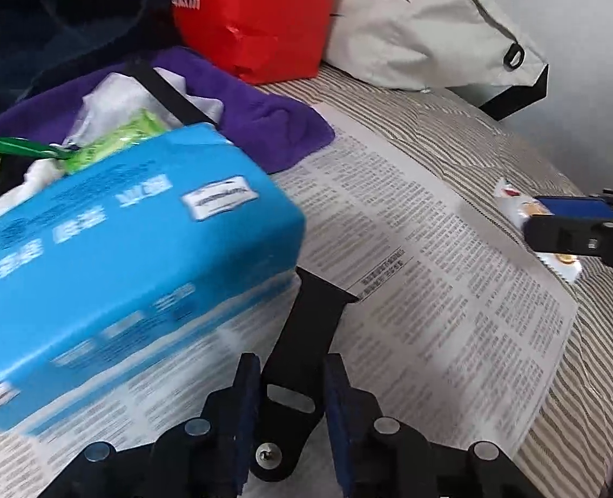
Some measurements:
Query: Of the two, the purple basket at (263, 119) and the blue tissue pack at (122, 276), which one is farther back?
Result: The purple basket is the farther one.
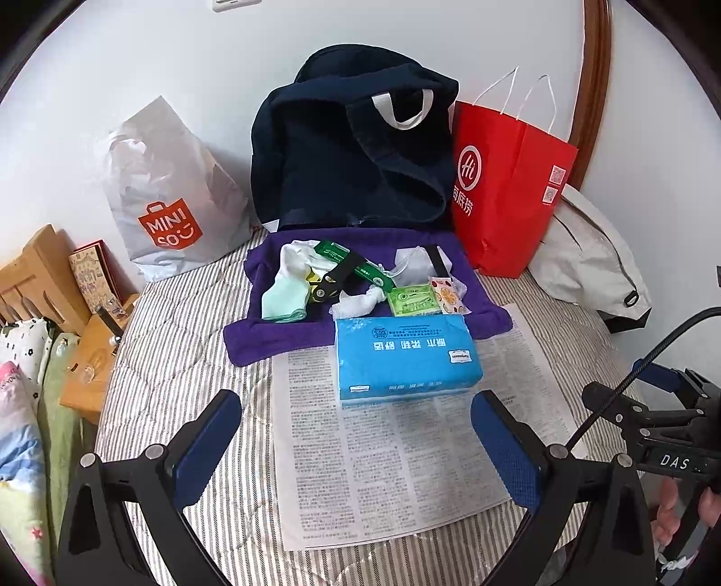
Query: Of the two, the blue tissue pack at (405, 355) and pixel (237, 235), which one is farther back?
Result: Pixel (237, 235) is the farther one.
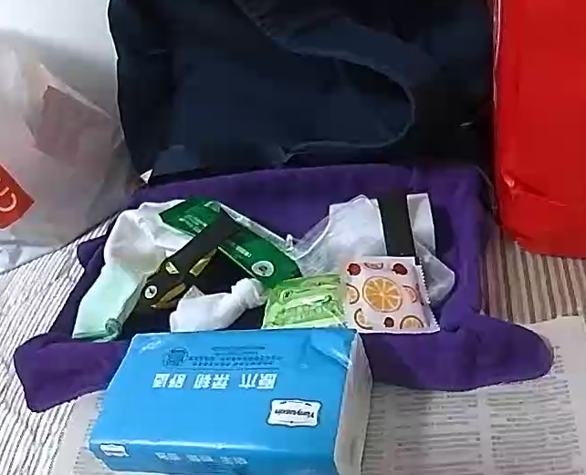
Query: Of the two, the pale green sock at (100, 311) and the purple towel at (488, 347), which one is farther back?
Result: The pale green sock is the farther one.
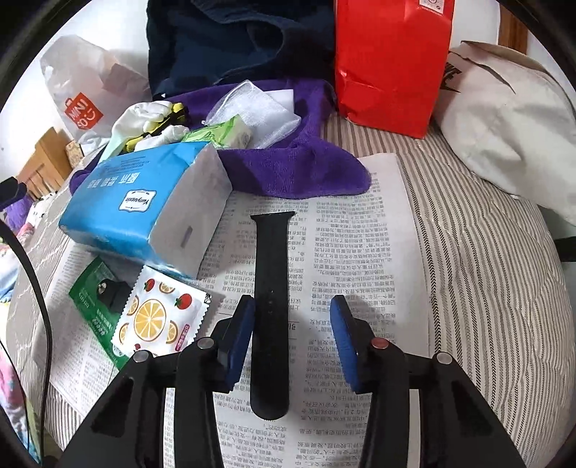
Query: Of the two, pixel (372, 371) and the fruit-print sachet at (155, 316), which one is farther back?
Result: The fruit-print sachet at (155, 316) is the farther one.
